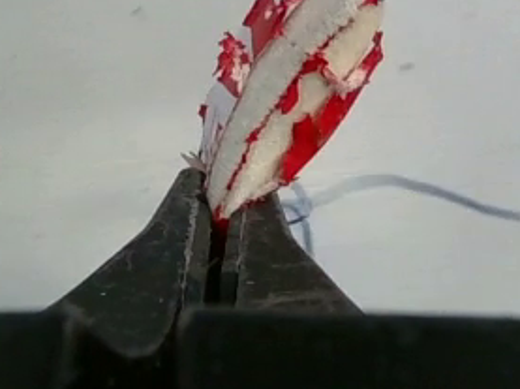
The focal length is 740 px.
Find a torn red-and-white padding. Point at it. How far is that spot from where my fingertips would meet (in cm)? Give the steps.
Where the fingertips would meet: at (231, 189), depth ≈ 14.9 cm
Torn red-and-white padding: at (303, 53), depth ≈ 11.2 cm
Forward = object depth - fingertip depth = 11.2 - 14.9 = -3.7 cm
Right of the fingertips ≈ 1.2 cm
Down from the fingertips ≈ -2.5 cm
Straight-line distance = √(forward² + right² + down²) = √((-3.7)² + 1.2² + (-2.5)²) = 4.6 cm
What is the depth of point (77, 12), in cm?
48.7
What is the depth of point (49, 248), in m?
0.457
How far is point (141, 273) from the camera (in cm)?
9.2
